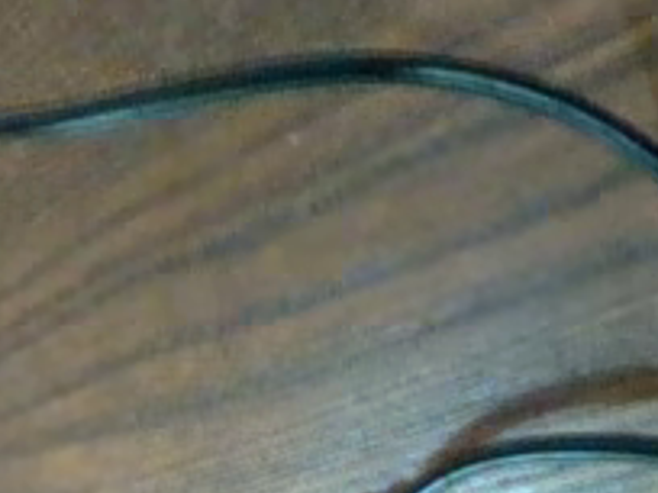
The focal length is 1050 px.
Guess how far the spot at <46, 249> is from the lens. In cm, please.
approximately 18.2 cm

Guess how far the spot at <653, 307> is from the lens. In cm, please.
approximately 11.6 cm

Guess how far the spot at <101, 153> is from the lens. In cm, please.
approximately 16.6 cm

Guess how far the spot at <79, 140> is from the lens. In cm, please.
approximately 16.8 cm

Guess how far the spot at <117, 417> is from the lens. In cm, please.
approximately 18.7 cm

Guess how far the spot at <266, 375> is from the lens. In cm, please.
approximately 16.1 cm

